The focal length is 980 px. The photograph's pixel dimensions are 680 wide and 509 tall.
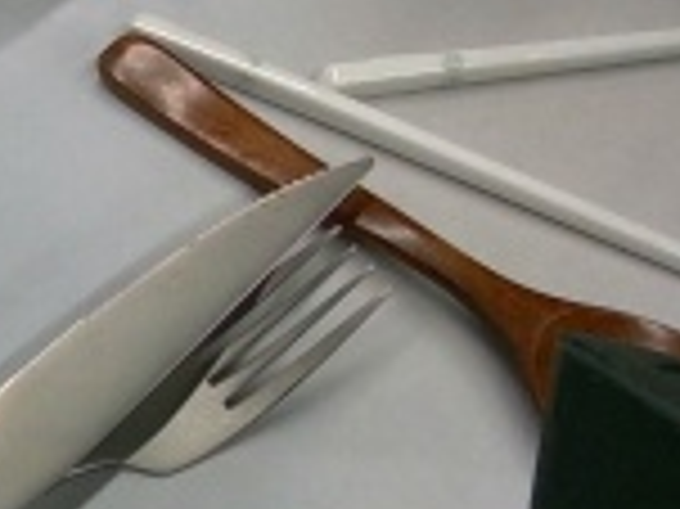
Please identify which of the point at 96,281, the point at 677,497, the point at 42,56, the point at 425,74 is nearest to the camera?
the point at 677,497

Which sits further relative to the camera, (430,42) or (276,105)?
(430,42)

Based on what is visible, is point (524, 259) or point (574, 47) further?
point (574, 47)

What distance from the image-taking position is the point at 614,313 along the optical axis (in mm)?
222

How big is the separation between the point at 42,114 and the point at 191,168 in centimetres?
3.8

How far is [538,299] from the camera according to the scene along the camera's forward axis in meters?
0.22

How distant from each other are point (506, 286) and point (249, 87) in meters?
0.08

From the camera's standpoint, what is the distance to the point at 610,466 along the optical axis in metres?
0.09

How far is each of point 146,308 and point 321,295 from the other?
0.138ft

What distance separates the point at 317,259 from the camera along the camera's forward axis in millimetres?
216

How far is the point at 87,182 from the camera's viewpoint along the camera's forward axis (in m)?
0.22

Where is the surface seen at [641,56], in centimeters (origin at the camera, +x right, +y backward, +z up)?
(7.4, -28.0, 5.0)

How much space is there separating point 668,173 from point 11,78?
0.526 ft

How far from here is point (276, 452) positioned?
0.655 ft

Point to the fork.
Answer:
(258, 367)

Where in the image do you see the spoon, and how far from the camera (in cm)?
(466, 290), 22.0 cm

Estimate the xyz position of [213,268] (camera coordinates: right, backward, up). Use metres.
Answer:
(-0.025, -0.196, -0.003)

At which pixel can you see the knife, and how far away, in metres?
[132,358], 0.185 metres

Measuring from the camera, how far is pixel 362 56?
0.26 meters

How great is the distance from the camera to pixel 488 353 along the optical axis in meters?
0.22
